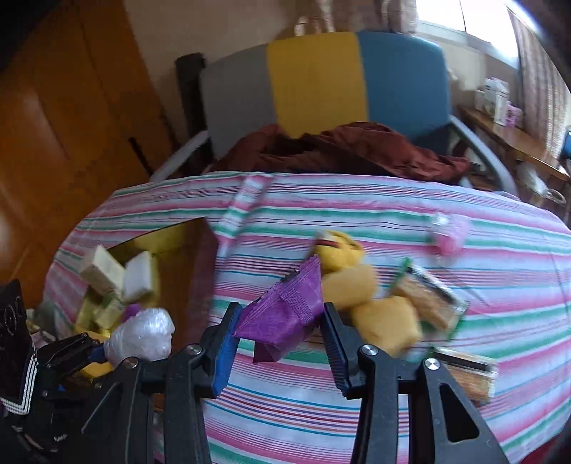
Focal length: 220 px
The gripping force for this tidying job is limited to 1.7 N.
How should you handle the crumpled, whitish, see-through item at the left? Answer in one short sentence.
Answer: Grip it lightly and lift it slowly so it doesn't tear or get crushed.
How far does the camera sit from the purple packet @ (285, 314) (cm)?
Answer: 10.0 centimeters.
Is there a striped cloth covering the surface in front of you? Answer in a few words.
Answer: Yes, there is.
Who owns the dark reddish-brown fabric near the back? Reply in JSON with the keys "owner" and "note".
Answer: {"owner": null, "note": "The photo can't show who owns the fabric."}
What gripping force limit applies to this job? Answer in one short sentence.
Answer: The gripping force limit is 1.7 N.
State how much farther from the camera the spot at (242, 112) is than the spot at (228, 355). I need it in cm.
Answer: 76.4 centimeters.
